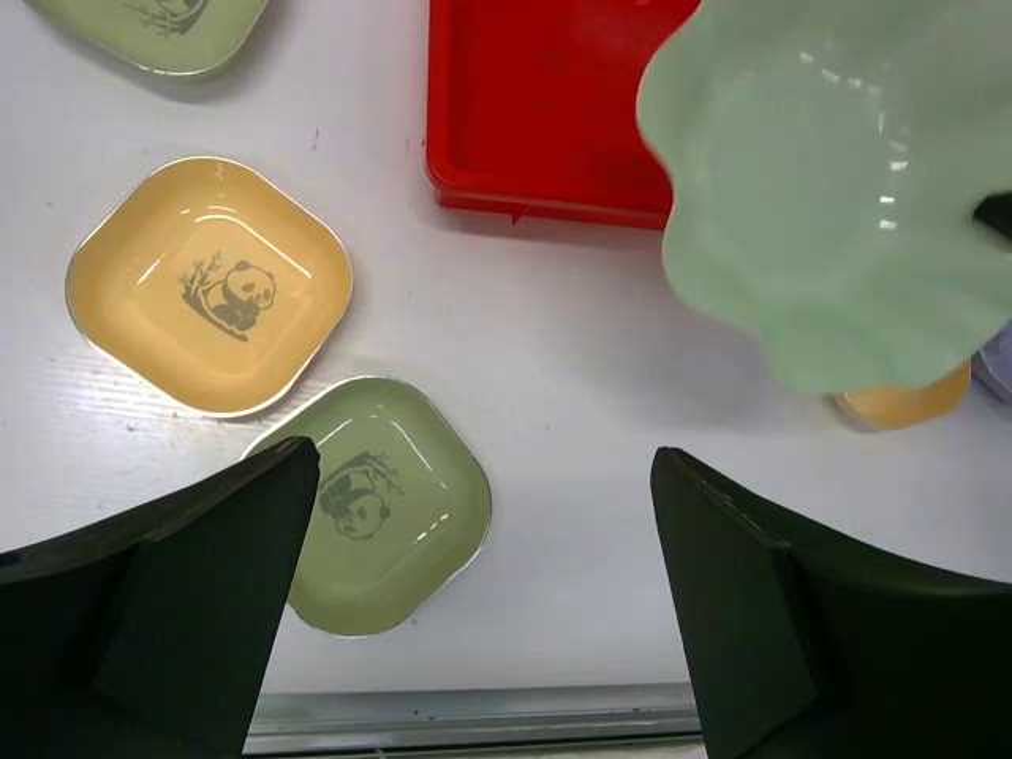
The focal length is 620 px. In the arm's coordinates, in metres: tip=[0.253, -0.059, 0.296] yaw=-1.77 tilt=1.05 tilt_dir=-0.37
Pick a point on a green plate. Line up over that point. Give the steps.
Green plate: at (402, 514)
Spot straight below the gripper: (375, 467)
Error right in the picture ≈ 0.020 m
Error up in the picture ≈ -0.032 m
Picture right, in the arm's axes = (cos(yaw), sin(yaw)) = (cos(-1.77), sin(-1.77)) = (-0.198, -0.980)
Picture up, in the arm's axes = (-sin(yaw), cos(yaw)) = (0.980, -0.198)
Move = error right · picture right + error up · picture up = 0.020 · (-0.198, -0.980) + (-0.032) · (0.980, -0.198) = (-0.035, -0.013) m
Target = tip + move = (0.253, -0.059) + (-0.035, -0.013) = (0.218, -0.072) m
Distance to move = √((-0.035)² + (-0.013)²) = 0.037 m
Lined up before moving (within 0.02 m)? 0.037 ≥ 0.02, so no
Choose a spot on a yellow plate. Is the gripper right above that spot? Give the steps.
Yellow plate: at (212, 285)
Spot straight below the gripper: (375, 467)
Error right in the picture ≈ -0.110 m
Error up in the picture ≈ 0.116 m
Picture right, in the arm's axes = (cos(yaw), sin(yaw)) = (cos(-1.77), sin(-1.77)) = (-0.198, -0.980)
Picture up, in the arm's axes = (-sin(yaw), cos(yaw)) = (0.980, -0.198)
Move = error right · picture right + error up · picture up = -0.110 · (-0.198, -0.980) + 0.116 · (0.980, -0.198) = (0.135, 0.085) m
Target = tip + move = (0.253, -0.059) + (0.135, 0.085) = (0.388, 0.026) m
Distance to move = √(0.135² + 0.085²) = 0.160 m
Lined up (within 0.02 m)? 0.160 ≥ 0.02, so no
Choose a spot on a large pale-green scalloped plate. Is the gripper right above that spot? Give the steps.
Large pale-green scalloped plate: at (830, 135)
Spot straight below the gripper: (375, 467)
Error right in the picture ≈ 0.211 m
Error up in the picture ≈ 0.172 m
Picture right, in the arm's axes = (cos(yaw), sin(yaw)) = (cos(-1.77), sin(-1.77)) = (-0.198, -0.980)
Picture up, in the arm's axes = (-sin(yaw), cos(yaw)) = (0.980, -0.198)
Move = error right · picture right + error up · picture up = 0.211 · (-0.198, -0.980) + 0.172 · (0.980, -0.198) = (0.127, -0.241) m
Target = tip + move = (0.253, -0.059) + (0.127, -0.241) = (0.380, -0.300) m
Distance to move = √(0.127² + (-0.241)²) = 0.272 m
Lined up (within 0.02 m)? 0.272 ≥ 0.02, so no
